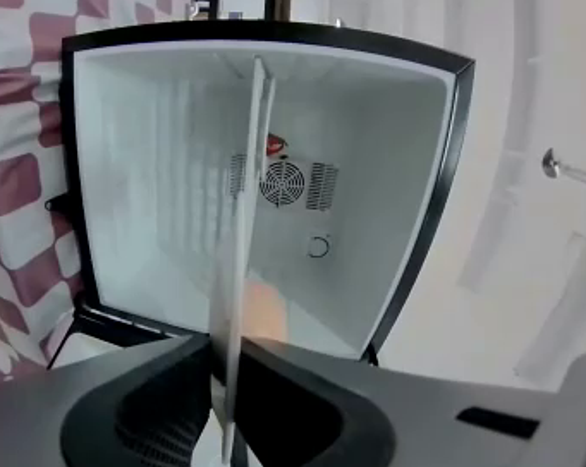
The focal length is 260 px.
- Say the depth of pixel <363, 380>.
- 7.6 cm
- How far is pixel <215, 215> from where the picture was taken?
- 49.5 cm
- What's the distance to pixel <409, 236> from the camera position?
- 29.2 cm
